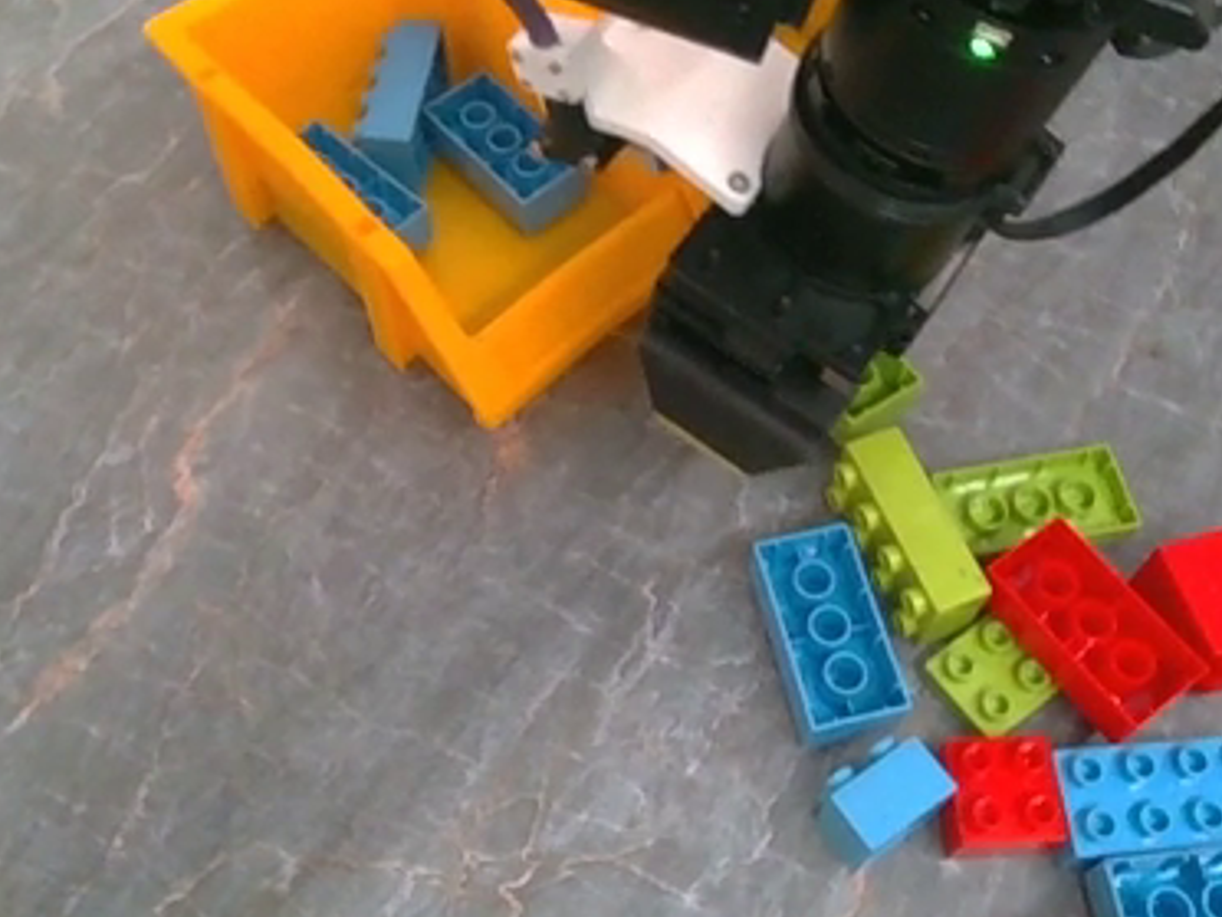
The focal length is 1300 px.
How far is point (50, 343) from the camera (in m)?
0.478
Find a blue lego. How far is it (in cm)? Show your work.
Location: (875, 800)
Edge pixels: (826, 833), (936, 762)
Size in pixels = √((936 − 826)² + (833 − 762)²) = 131 px
Real size ≈ 3.8 cm
Distance = focal length × real size ÷ size in pixels = 1300 × 3.8 ÷ 131 = 37.7 cm
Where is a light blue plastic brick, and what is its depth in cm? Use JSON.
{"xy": [1174, 908], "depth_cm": 36.5}
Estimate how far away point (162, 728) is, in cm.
40.8
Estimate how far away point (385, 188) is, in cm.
48.5
